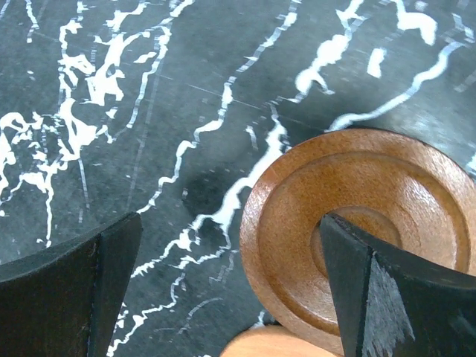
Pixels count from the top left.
I need the distance between the fingertips and the ringed coaster seen at (364, 174). (Unit: millimeters) Number only.
63
